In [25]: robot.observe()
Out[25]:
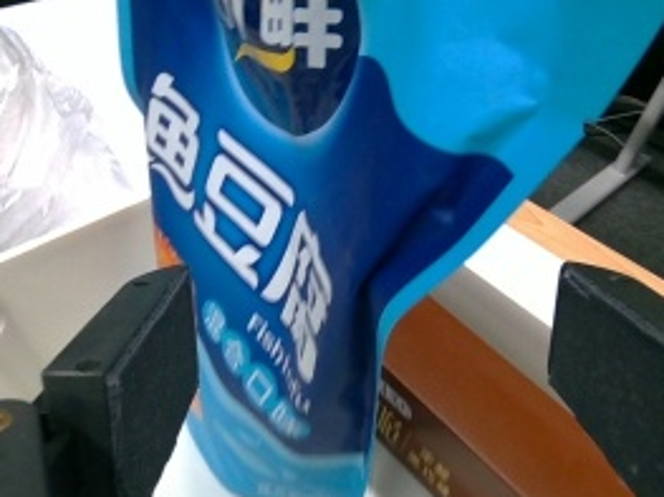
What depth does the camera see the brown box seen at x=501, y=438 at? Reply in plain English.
The brown box seen at x=501, y=438 appears at a camera distance of 8.7 in.
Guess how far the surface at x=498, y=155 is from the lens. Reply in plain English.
The z-distance from the camera to the surface at x=498, y=155 is 3.6 in.
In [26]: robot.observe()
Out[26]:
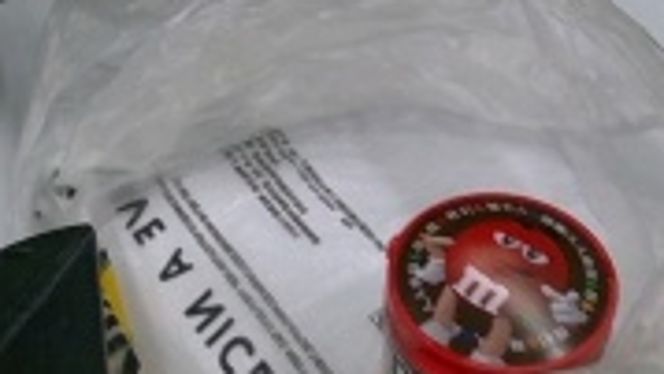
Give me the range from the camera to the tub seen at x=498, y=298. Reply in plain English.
The tub seen at x=498, y=298 lies at roughly 8.5 in from the camera.
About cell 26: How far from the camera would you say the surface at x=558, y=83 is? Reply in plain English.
The estimated depth of the surface at x=558, y=83 from the camera is 13.0 in.
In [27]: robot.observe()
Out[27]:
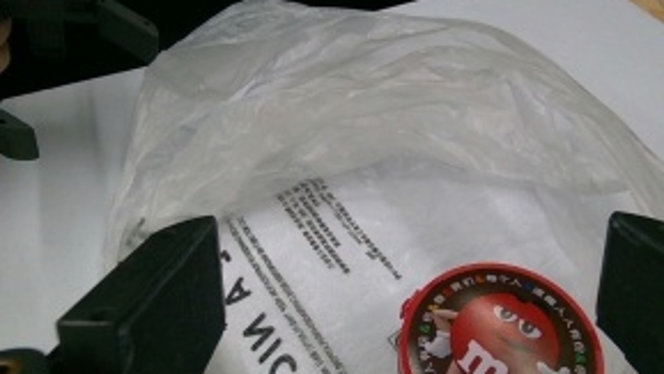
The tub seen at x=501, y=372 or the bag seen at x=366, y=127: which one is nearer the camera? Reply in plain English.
From the camera's viewpoint, the closer of the tub seen at x=501, y=372 and the bag seen at x=366, y=127 is the tub.
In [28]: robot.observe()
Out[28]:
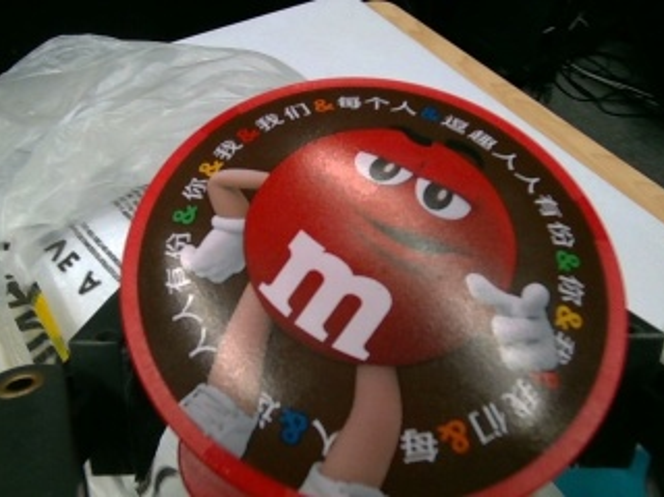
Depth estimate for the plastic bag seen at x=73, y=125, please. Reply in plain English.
In this image, the depth of the plastic bag seen at x=73, y=125 is roughly 10.3 in.
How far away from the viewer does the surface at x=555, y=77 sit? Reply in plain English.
From the viewpoint of this photo, the surface at x=555, y=77 is 63.5 in away.
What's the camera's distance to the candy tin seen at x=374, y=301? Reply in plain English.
The distance from the camera to the candy tin seen at x=374, y=301 is 1.9 in.
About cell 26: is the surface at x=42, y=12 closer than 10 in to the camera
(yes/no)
no
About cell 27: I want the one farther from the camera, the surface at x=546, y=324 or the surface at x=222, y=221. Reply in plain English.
Seen from the camera, of the surface at x=546, y=324 and the surface at x=222, y=221 the further one is the surface at x=222, y=221.
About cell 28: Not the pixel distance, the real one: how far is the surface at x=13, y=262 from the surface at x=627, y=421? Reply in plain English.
The distance of the surface at x=13, y=262 from the surface at x=627, y=421 is about 11.5 in.
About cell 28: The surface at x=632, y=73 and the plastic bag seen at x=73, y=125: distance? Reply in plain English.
The surface at x=632, y=73 and the plastic bag seen at x=73, y=125 sit about 78.1 in from each other.
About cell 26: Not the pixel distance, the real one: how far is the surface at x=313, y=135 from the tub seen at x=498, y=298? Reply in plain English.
The vector from the surface at x=313, y=135 to the tub seen at x=498, y=298 has a length of 6.8 in.
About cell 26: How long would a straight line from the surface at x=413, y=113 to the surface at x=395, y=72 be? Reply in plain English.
The straight-line distance between the surface at x=413, y=113 and the surface at x=395, y=72 is 1.0 in.
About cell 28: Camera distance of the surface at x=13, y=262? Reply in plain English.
Along the camera's viewing axis, the surface at x=13, y=262 is 9.8 in out.
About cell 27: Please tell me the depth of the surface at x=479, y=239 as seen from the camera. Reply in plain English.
Looking through the camera, the surface at x=479, y=239 is about 10.5 in away.
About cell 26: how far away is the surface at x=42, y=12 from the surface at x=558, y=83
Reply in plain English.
Between the surface at x=558, y=83 and the surface at x=42, y=12, the distance is 11.3 in.
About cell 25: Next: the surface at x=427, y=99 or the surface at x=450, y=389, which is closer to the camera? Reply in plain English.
For the surface at x=427, y=99 versus the surface at x=450, y=389, closer to the camera is the surface at x=427, y=99.
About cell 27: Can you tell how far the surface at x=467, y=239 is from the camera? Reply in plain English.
In camera coordinates, the surface at x=467, y=239 has a depth of 10.6 in.
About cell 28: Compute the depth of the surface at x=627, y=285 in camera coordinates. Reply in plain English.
In camera coordinates, the surface at x=627, y=285 has a depth of 12.7 in.
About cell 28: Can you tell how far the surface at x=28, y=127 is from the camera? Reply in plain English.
The distance from the camera to the surface at x=28, y=127 is 10.9 in.
